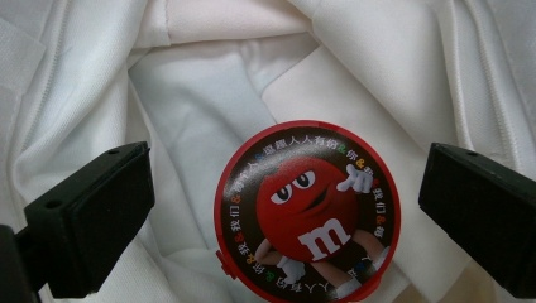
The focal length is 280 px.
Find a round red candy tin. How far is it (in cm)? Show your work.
Location: (307, 205)
Edge pixels: (215, 211), (398, 211)
Size in pixels = 398 - 215 = 183 px
Real size ≈ 6.2 cm
Distance = focal length × real size / size in pixels = 280 × 6.2 / 183 = 9.5 cm
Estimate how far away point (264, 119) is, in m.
0.175
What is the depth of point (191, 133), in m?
0.183
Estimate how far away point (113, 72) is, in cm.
13.6
